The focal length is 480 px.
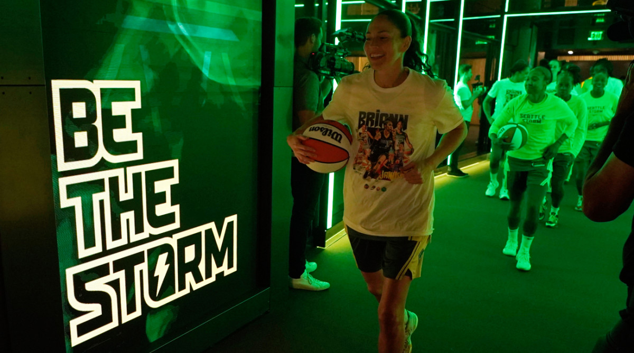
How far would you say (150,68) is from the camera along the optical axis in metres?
2.11

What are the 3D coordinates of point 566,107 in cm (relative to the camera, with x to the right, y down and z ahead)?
(210, -58, 401)

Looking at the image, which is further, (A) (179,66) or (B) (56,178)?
(A) (179,66)

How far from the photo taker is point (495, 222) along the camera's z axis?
5566 mm

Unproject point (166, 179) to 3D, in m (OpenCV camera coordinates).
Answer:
(-0.72, 0.02, 2.28)

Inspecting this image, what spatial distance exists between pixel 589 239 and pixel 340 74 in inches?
133

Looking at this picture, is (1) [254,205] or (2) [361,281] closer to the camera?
(1) [254,205]

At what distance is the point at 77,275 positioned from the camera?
1.95m

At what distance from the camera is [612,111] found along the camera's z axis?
588 cm

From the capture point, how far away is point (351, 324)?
301cm

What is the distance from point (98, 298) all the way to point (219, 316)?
80 centimetres

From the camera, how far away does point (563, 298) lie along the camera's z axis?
3490mm

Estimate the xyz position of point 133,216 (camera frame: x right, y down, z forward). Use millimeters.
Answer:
(-826, 179, 2145)

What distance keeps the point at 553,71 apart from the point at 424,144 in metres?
6.79

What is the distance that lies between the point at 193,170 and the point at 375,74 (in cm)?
103

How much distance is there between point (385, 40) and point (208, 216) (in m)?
1.30

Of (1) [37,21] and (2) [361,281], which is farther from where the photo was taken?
(2) [361,281]

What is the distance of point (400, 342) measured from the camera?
2.24 metres

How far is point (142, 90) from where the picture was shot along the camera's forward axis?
2092mm

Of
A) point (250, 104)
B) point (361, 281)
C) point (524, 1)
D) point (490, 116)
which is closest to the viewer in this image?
point (250, 104)

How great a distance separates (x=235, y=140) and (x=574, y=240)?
3.98 metres

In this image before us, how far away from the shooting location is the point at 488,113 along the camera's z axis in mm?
7160

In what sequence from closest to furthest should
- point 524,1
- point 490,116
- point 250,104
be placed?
point 250,104, point 490,116, point 524,1
